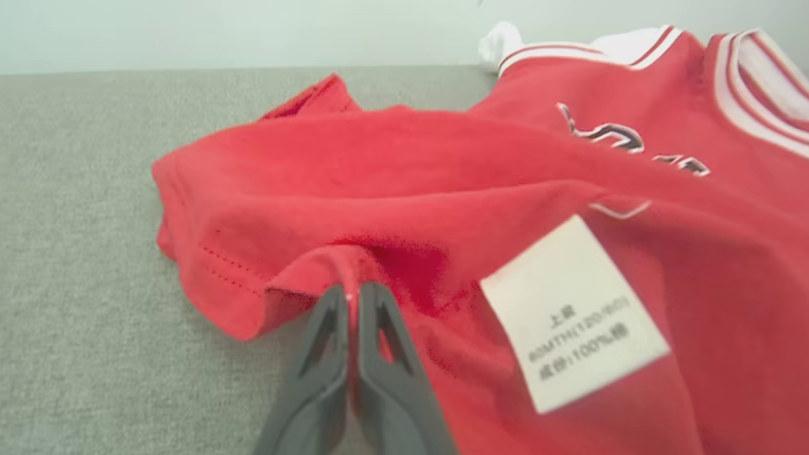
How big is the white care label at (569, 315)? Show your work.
Physical size ≈ 2.6 cm
Endpoints: (515, 351), (626, 280)
Size in the image = sqrt((626 - 515)^2 + (351 - 280)^2) = 132 px
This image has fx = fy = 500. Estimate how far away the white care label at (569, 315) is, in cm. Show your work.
Depth = focal length * physical size / size in the image = 500 * 2.6 / 132 = 9.8 cm
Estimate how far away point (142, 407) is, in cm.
14.4
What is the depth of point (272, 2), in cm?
44.6
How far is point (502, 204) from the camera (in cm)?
11.8
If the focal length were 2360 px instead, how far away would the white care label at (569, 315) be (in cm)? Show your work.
Depth = focal length * physical size / size in the image = 2360 * 2.6 / 132 = 46.5 cm
